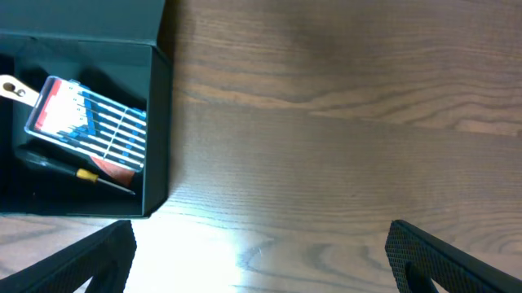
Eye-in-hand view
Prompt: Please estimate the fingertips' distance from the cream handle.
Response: Looks like 36.9 cm.

